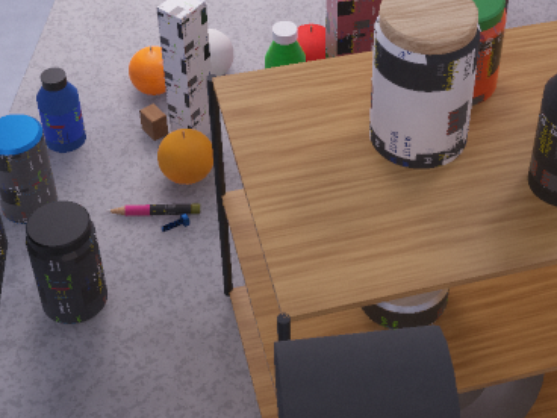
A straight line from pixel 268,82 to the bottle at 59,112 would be 43 cm long.
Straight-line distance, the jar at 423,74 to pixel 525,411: 42 cm.
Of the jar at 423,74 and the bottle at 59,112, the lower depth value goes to the jar.
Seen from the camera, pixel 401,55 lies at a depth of 87 cm.
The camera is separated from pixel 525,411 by 114 cm.
